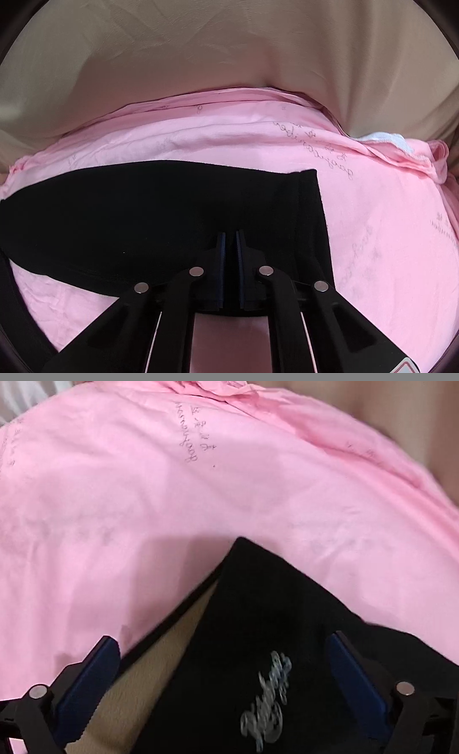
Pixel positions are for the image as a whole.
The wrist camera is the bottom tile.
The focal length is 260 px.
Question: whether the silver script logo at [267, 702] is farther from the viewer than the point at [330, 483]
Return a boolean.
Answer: false

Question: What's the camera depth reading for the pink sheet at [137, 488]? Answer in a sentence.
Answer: From the lens, the pink sheet at [137, 488] is about 16.3 cm away.

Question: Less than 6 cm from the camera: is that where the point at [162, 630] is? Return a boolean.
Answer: false

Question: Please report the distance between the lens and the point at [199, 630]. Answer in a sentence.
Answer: The estimated depth of the point at [199, 630] from the camera is 12.3 cm.

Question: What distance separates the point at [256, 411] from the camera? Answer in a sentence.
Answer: The photo places the point at [256, 411] at a depth of 21.7 cm.

